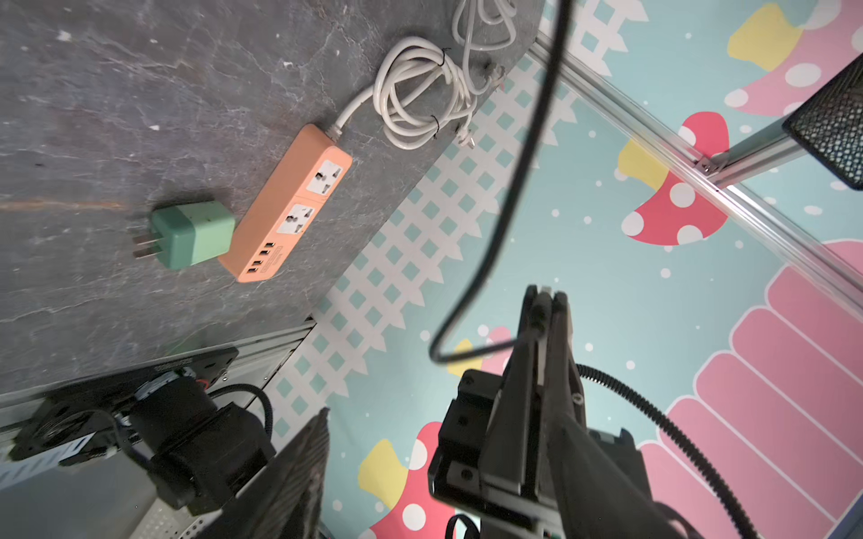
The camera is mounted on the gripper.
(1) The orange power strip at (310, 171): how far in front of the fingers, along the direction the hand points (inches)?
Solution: around 8.5 inches
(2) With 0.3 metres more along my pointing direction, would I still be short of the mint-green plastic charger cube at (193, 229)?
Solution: no
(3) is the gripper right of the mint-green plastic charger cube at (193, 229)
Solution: yes
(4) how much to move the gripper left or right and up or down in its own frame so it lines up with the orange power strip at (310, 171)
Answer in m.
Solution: 0.113 metres left / 0.033 metres up
